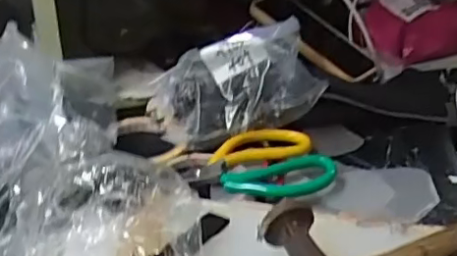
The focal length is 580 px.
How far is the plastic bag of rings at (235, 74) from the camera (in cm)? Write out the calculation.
Edges: (153, 120), (304, 64)
Physical span ≈ 16.6 cm
Apparent span = √((304 - 153)² + (120 - 64)²) = 161 px
Depth = focal length · physical span / apparent span = 580 · 16.6 / 161 = 59.8 cm
